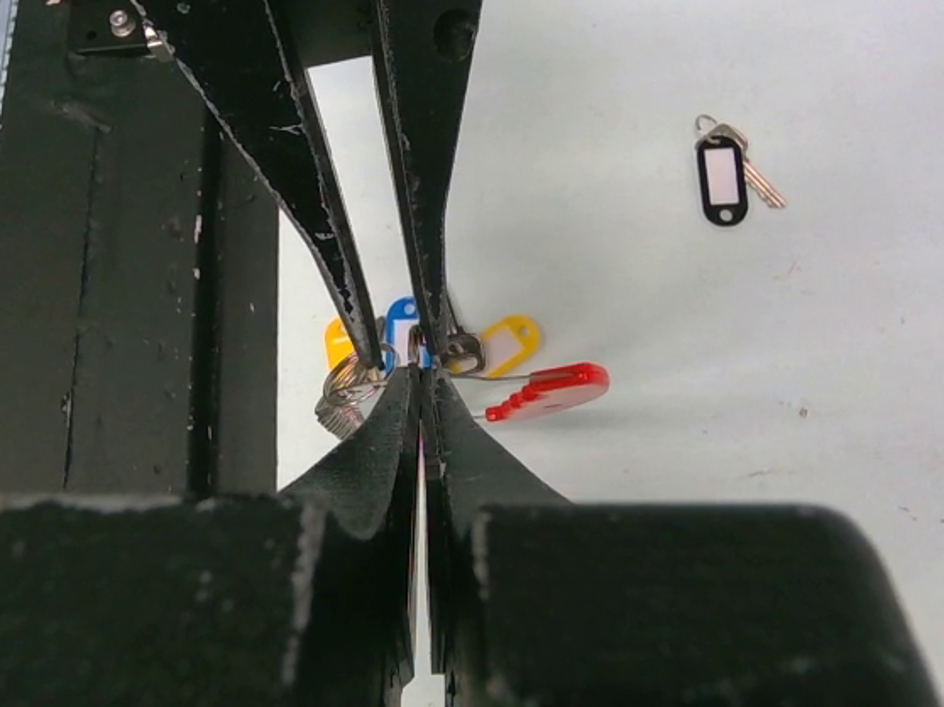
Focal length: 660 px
<question>A gripper heading camera-right to come level with the key located at (721,131) halts here. Which error is this, overshot or stopped short?</question>
<answer>stopped short</answer>
<question>For a grab at the centre of this view, which way should the robot correct to get the key located at (721,131), left or right?</question>
<answer>right</answer>
